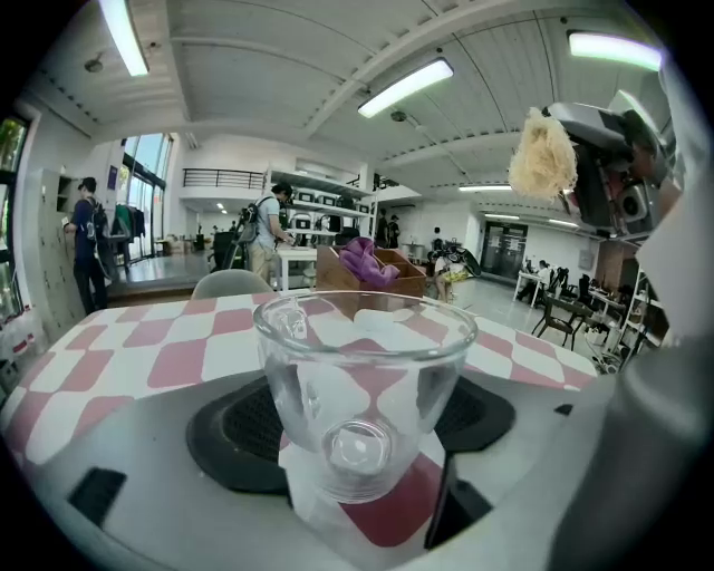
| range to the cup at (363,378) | 8 centimetres |
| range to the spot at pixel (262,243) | 164 centimetres |
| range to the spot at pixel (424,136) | 224 centimetres |
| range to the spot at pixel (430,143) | 241 centimetres |
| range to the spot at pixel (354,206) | 296 centimetres |
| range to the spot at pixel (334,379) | 8 centimetres |
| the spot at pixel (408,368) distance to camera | 8 centimetres |
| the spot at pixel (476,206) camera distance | 484 centimetres |
